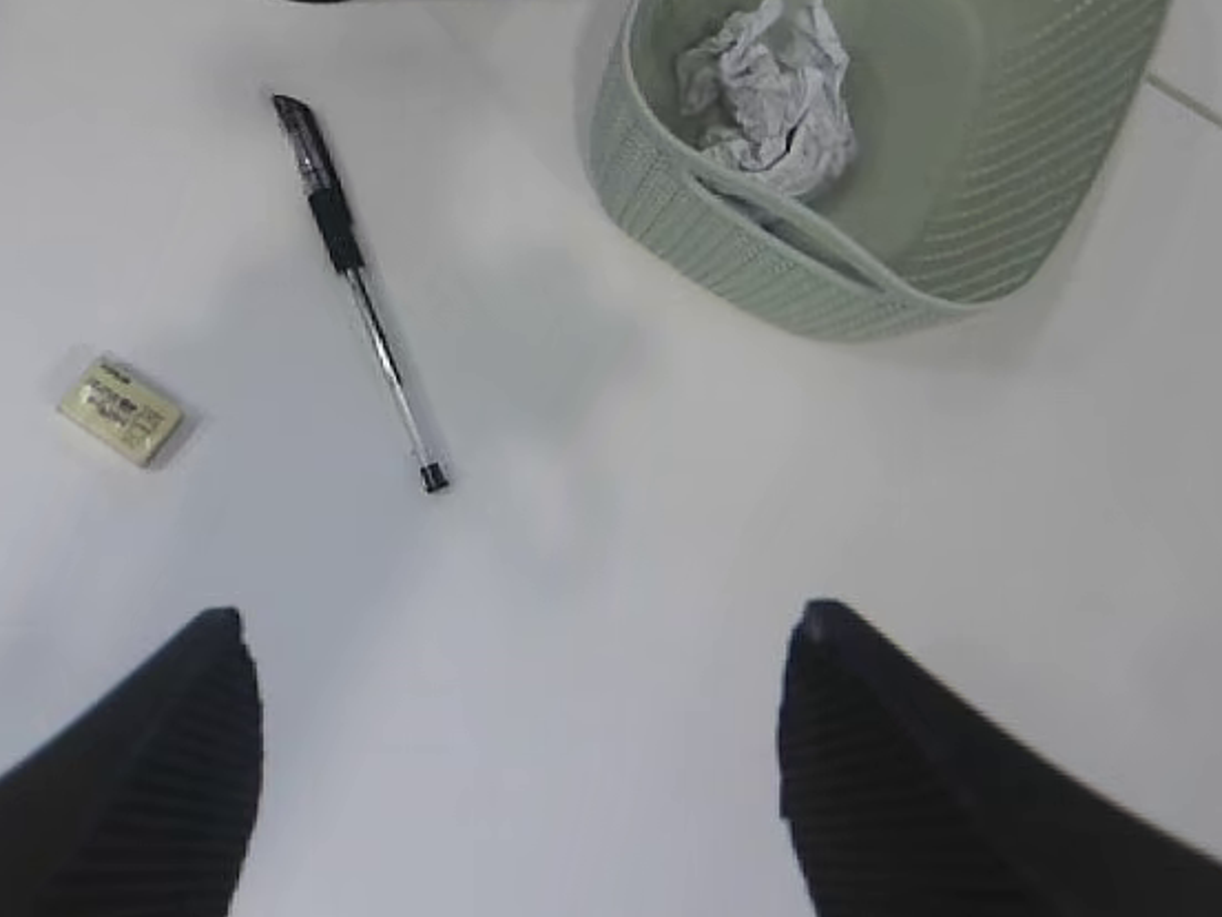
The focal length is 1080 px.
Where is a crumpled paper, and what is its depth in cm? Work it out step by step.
Location: (769, 85)
Edges: (732, 14), (820, 190)
Span in pixels = √((820 − 732)² + (190 − 14)²) = 197 px
Real span ≈ 7.0 cm
Depth = focal length × real span / span in pixels = 1080 × 7.0 / 197 = 38.4 cm
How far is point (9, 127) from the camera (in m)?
0.372
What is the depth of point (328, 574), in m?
0.358
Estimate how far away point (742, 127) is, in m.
0.395
